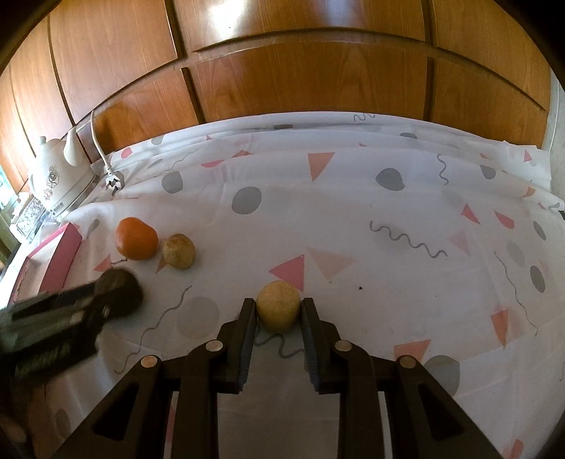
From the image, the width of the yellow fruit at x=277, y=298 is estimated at 2 cm.
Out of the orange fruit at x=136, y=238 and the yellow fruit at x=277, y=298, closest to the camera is the yellow fruit.
